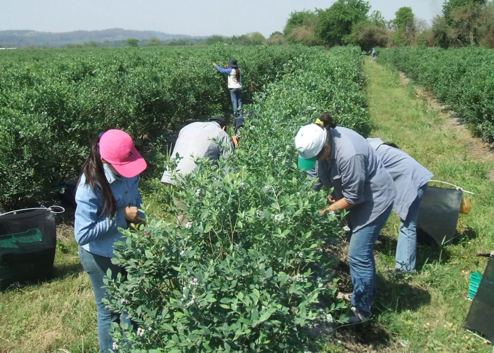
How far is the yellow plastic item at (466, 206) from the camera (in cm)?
419.9
